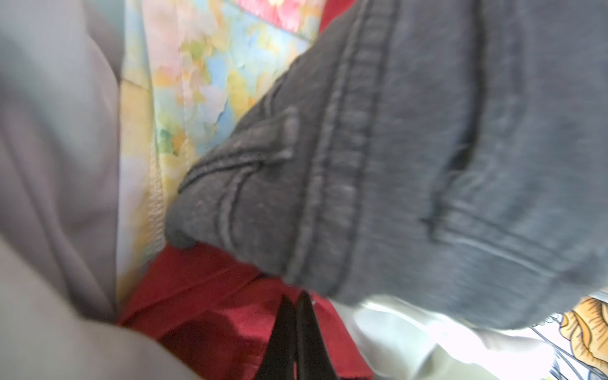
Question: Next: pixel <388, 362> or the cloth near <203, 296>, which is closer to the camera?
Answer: cloth near <203, 296>

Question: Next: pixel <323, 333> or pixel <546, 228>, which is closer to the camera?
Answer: pixel <546, 228>

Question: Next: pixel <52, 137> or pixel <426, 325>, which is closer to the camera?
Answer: pixel <52, 137>

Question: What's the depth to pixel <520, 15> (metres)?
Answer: 0.063

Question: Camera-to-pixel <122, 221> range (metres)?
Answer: 0.074

